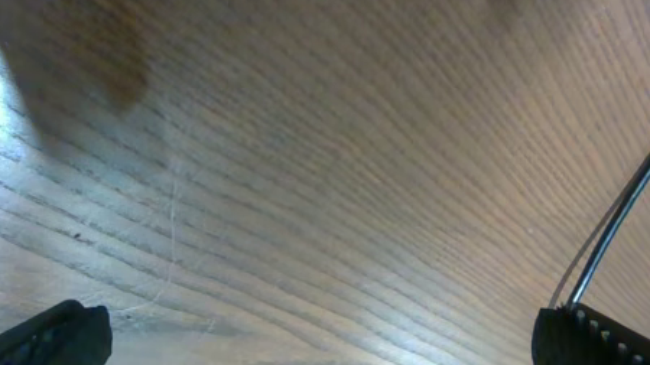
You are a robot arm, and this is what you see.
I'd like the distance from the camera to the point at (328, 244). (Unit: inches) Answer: Roughly 6.7 inches
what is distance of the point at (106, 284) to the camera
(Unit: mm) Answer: Roughly 145 millimetres
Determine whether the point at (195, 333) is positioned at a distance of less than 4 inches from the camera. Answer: No
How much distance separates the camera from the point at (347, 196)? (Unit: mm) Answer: Roughly 158 millimetres
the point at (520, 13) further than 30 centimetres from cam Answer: No
